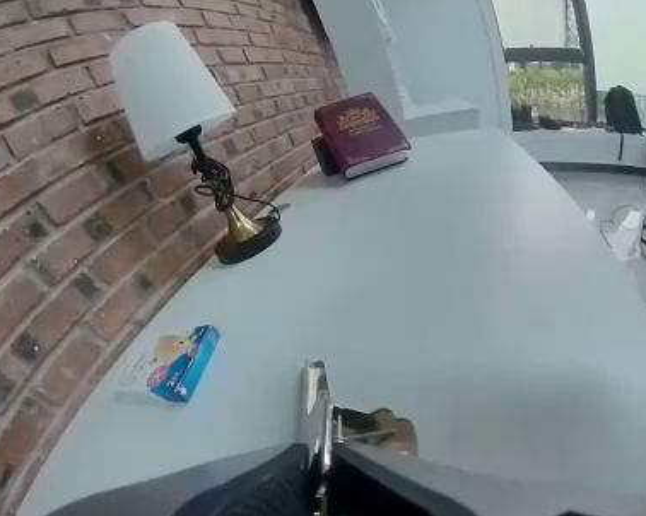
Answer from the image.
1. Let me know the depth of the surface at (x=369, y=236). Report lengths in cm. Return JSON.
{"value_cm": 35.0}
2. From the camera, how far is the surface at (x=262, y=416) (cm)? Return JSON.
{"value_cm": 16.9}
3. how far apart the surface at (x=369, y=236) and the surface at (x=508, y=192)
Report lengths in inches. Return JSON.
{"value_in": 8.6}
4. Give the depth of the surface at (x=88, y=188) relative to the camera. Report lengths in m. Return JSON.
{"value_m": 0.314}
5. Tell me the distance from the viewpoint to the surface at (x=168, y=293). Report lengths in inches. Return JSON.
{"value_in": 16.6}
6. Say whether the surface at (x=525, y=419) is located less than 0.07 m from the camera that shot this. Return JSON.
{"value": false}
